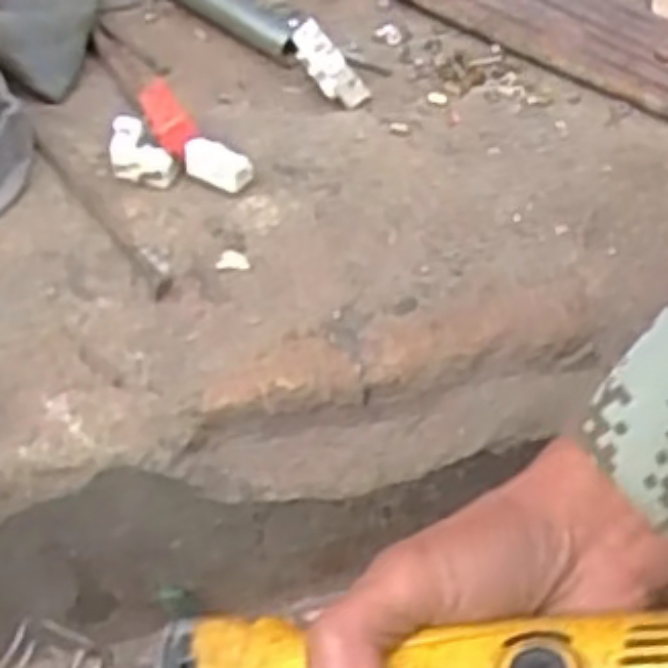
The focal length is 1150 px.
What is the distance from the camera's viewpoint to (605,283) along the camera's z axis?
1.855ft

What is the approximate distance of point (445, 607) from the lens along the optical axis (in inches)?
14.08

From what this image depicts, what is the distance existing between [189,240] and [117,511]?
0.136 meters

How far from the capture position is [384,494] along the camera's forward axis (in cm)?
55.5

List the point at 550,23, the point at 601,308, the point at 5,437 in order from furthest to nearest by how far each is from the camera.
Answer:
the point at 550,23, the point at 601,308, the point at 5,437

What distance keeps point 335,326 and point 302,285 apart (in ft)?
0.092

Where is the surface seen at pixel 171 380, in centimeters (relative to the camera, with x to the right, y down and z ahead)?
(-7.2, 2.1, 52.3)

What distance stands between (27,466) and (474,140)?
285 millimetres

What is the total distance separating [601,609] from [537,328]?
199 millimetres

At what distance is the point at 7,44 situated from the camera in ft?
2.069

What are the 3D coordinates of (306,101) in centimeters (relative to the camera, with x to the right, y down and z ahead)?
(-1.4, -12.7, 64.3)

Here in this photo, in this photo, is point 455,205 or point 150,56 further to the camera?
point 150,56

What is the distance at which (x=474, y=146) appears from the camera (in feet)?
2.014

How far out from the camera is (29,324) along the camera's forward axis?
1.727 feet

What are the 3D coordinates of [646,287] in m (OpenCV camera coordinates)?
(0.156, -0.023, 0.562)

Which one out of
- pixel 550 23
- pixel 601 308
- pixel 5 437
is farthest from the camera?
pixel 550 23

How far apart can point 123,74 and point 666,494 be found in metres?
0.420

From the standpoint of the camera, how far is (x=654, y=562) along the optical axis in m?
0.381

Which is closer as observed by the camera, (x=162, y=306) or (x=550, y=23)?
(x=162, y=306)

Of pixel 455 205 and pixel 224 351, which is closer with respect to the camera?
pixel 224 351

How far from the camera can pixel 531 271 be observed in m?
0.571

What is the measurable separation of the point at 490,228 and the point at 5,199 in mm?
237

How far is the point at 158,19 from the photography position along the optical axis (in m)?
0.708
